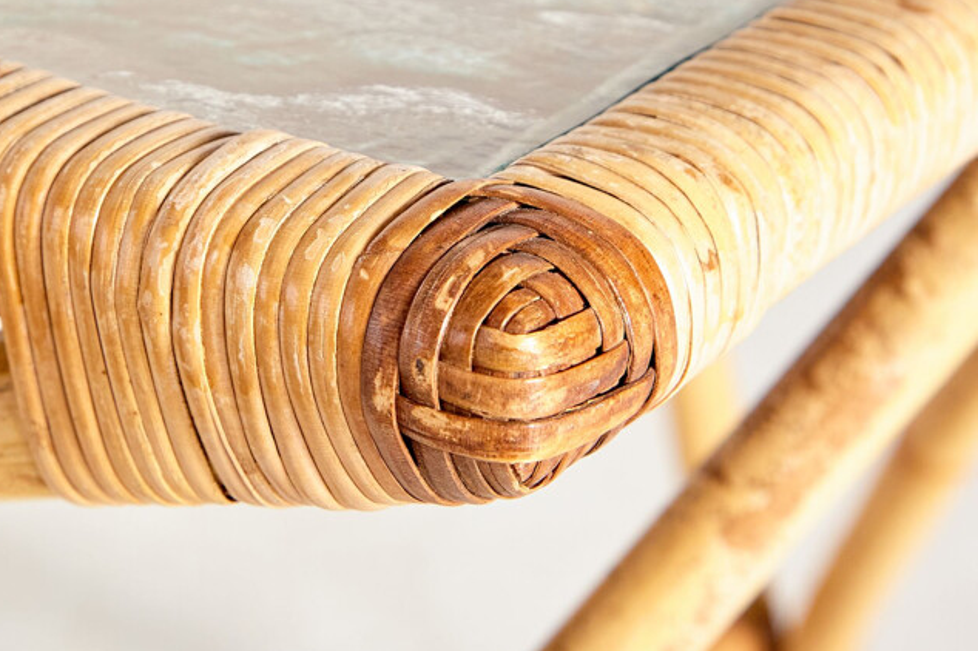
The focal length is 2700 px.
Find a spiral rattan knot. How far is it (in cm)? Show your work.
Location: (506, 340)
Edge pixels: (404, 488), (593, 213)
Apparent span = sqrt((593 - 404)^2 + (488 - 213)^2) = 334 px
True span ≈ 5.2 cm
Depth = focal length * true span / apparent span = 2700 * 5.2 / 334 = 42.0 cm
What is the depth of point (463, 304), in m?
0.42
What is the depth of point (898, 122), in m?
0.51
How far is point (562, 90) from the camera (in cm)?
52.0
